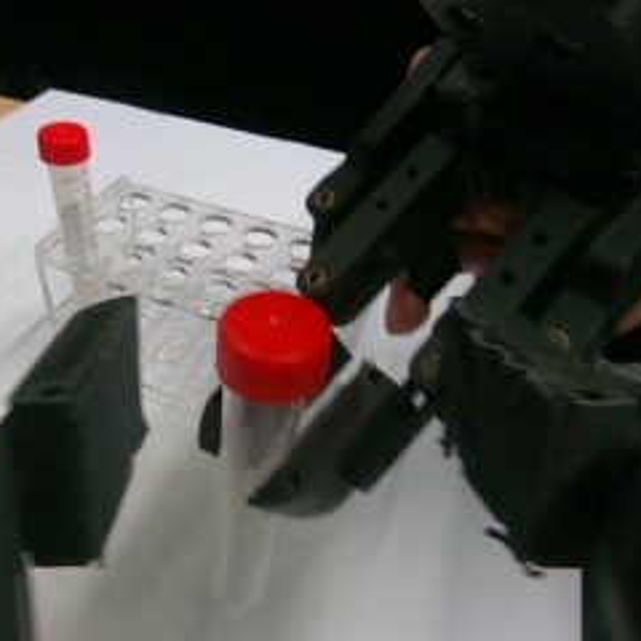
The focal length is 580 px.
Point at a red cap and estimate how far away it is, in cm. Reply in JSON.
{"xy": [273, 329], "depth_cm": 10.6}
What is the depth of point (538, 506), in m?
0.068
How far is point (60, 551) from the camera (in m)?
0.082
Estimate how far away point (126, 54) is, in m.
1.210
